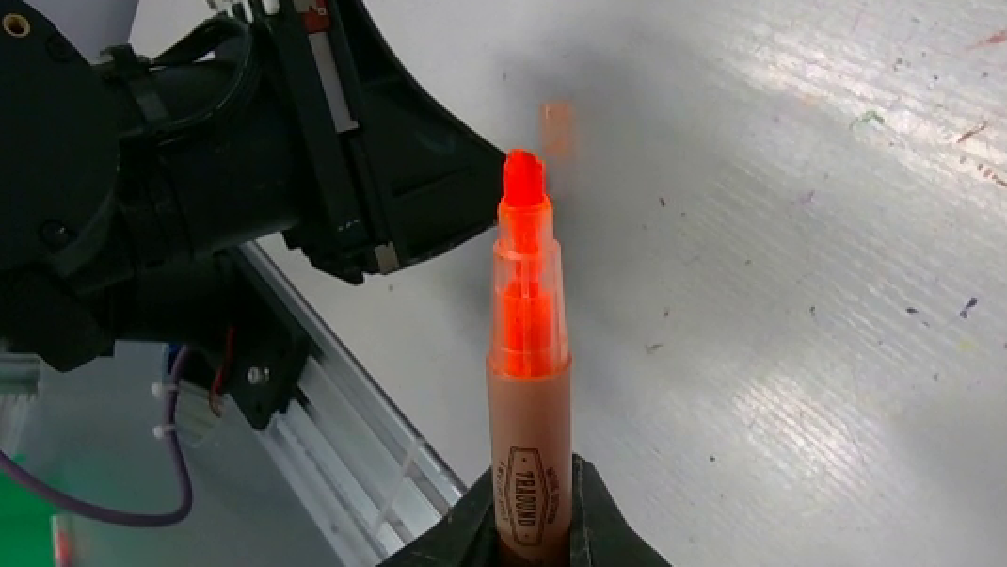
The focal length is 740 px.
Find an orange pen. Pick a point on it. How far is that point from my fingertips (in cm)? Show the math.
Where the fingertips would meet: pixel (541, 478), depth: about 14.9 cm
Orange pen: pixel (529, 341), depth: about 8.8 cm
Forward = object depth - fingertip depth = 8.8 - 14.9 = -6.1 cm
Right of the fingertips: about 0.1 cm
Down from the fingertips: about -2.4 cm
Straight-line distance = sqrt(forward^2 + right^2 + down^2) = sqrt((-6.1)^2 + 0.1^2 + (-2.4)^2) = 6.6 cm
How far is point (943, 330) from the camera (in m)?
0.222
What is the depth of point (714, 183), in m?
0.271
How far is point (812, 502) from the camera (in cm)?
24.6
